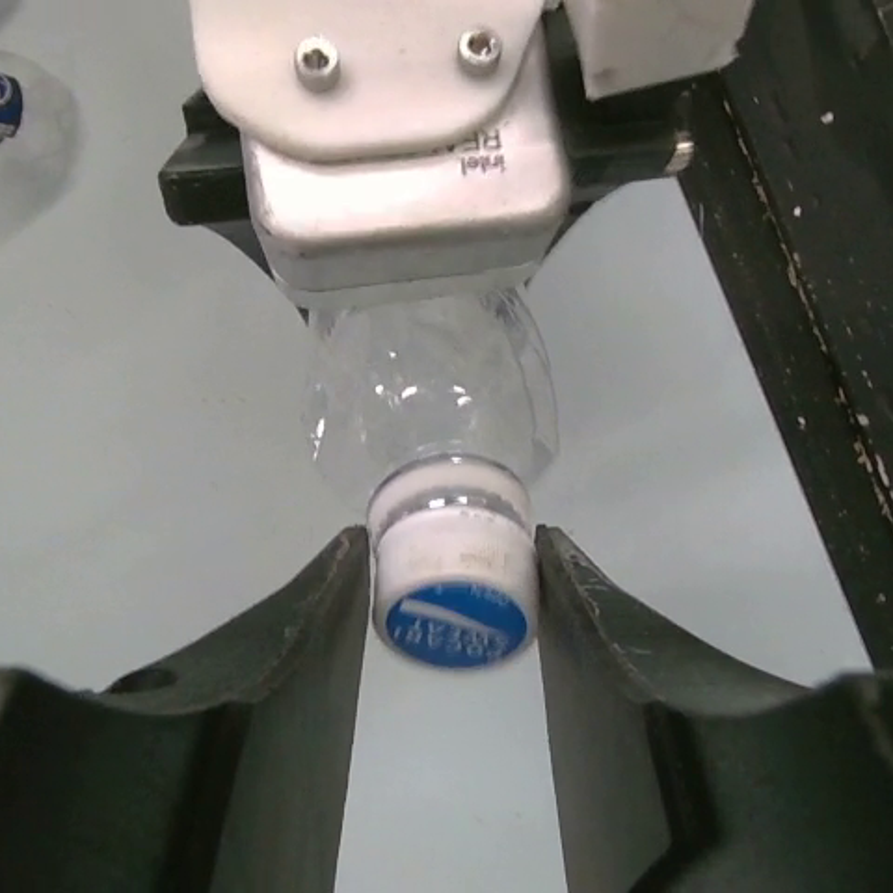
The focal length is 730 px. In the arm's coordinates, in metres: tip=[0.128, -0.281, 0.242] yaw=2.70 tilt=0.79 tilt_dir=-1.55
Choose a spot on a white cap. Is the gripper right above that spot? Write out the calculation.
White cap: pixel (456, 566)
Where the gripper would land: (451, 538)
Error right in the image ≈ 0.012 m
Error up in the image ≈ 0.003 m
Image right, in the arm's axes = (cos(yaw), sin(yaw)) = (cos(2.70), sin(2.70)) = (-0.904, 0.427)
Image up, in the arm's axes = (-sin(yaw), cos(yaw)) = (-0.427, -0.904)
Move = error right × image right + error up × image up = 0.012 × (-0.904, 0.427) + 0.003 × (-0.427, -0.904) = (-0.012, 0.002) m
Goal = tip + move = (0.128, -0.281) + (-0.012, 0.002) = (0.116, -0.279) m
Distance to move = √((-0.012)² + 0.002²) = 0.012 m
Lined up (within 0.02 m)? 0.012 < 0.02, so yes
